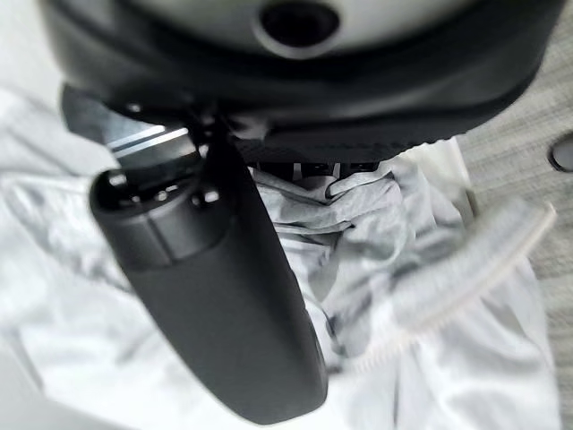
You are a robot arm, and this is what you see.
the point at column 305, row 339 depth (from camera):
94 millimeters
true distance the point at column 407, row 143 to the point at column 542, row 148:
539 millimeters
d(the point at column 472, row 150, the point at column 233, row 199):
573 millimeters
